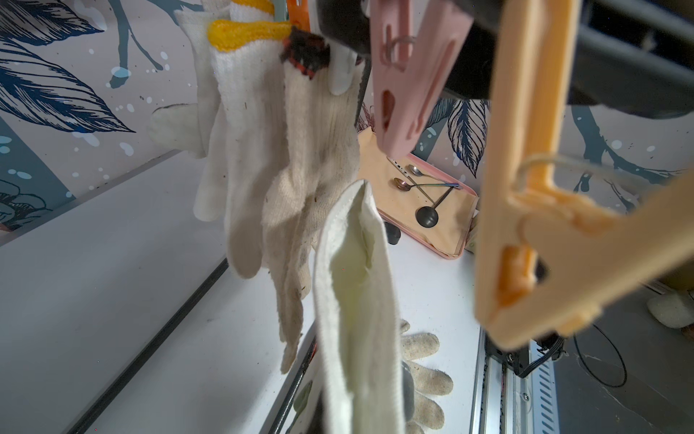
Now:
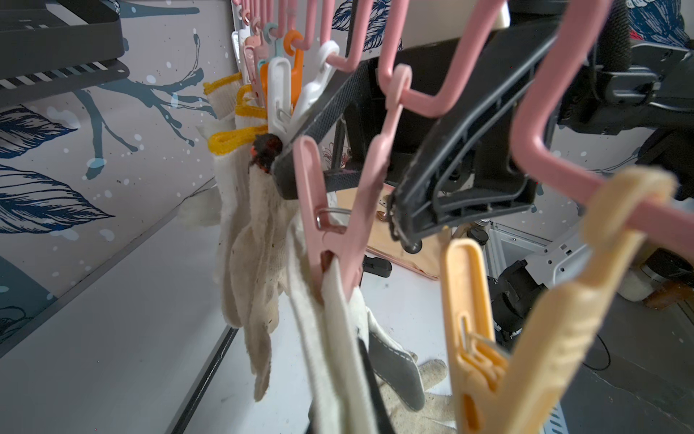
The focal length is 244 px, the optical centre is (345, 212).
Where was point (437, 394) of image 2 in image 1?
[424, 366]
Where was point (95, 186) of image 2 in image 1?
[118, 96]
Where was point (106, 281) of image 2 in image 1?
[120, 191]
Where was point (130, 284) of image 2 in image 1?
[141, 198]
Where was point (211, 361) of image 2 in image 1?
[204, 283]
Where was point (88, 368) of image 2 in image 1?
[92, 263]
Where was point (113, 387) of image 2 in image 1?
[111, 284]
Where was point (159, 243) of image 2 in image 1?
[174, 167]
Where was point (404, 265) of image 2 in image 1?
[414, 236]
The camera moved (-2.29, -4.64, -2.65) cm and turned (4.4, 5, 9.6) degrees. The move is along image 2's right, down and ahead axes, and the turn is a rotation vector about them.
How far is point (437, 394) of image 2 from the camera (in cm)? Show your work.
In image 1: (424, 366)
Lens distortion: small, but non-square pixels can throw off triangulation
Estimated depth ~ 40.3 cm
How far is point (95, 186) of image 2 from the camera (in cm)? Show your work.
In image 1: (118, 96)
Lens distortion: small, but non-square pixels can throw off triangulation
Estimated depth ~ 45.2 cm
